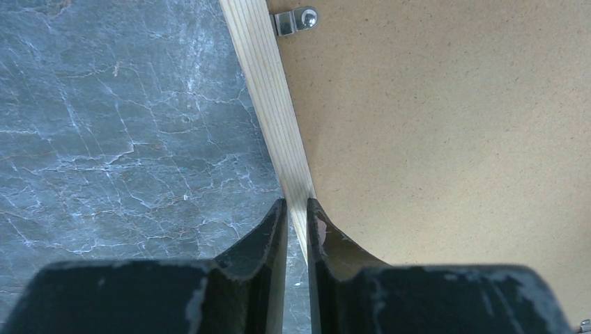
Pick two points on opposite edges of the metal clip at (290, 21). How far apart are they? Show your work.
Real size ≈ 1.8 cm
Edges: (273, 26), (317, 15)
Apparent size = √((317 − 273)² + (26 − 15)²) = 45 px
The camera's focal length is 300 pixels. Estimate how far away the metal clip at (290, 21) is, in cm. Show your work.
Depth = focal length × real size / apparent size = 300 × 1.8 / 45 = 12.0 cm
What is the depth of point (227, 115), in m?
0.14
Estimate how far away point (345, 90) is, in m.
0.14
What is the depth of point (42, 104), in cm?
13.1
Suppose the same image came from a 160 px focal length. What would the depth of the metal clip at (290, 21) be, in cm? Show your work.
Depth = focal length × real size / apparent size = 160 × 1.8 / 45 = 6.4 cm
